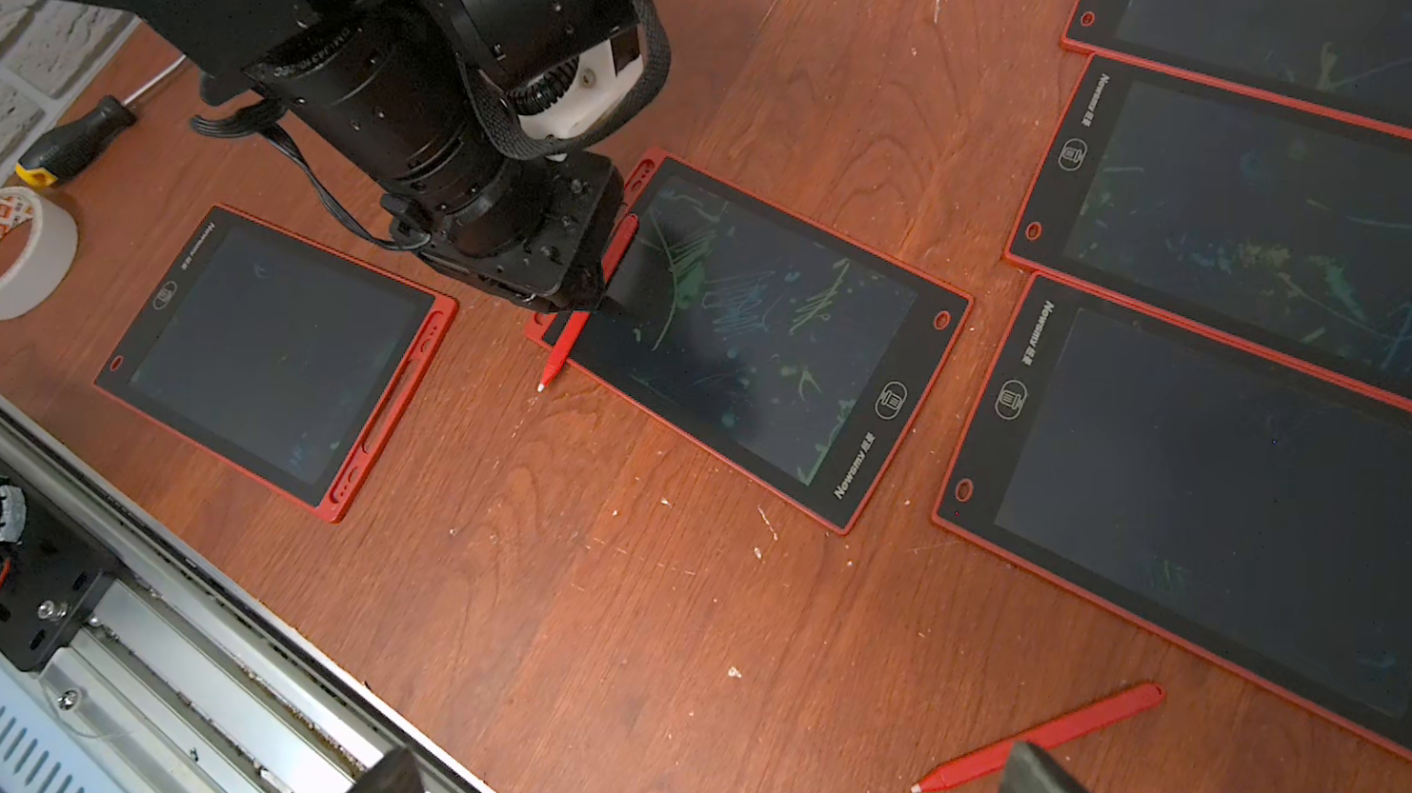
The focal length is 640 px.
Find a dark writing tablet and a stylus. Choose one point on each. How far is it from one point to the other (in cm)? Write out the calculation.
Dark writing tablet: at (1270, 515), depth ≈ 29.9 cm
Stylus: at (1142, 698), depth ≈ 28.1 cm
Difference in the image plane ≈ 10.2 cm
Depth difference = 29.9 - 28.1 = 1.8 cm
Distance = sqrt(difference in the image plane^2 + depth difference^2) = sqrt(10.2^2 + 1.8^2) = 10.4 cm
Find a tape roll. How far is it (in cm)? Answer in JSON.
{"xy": [12, 206], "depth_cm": 45.2}
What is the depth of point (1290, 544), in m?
0.294
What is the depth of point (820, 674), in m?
0.305
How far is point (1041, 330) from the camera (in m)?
0.336
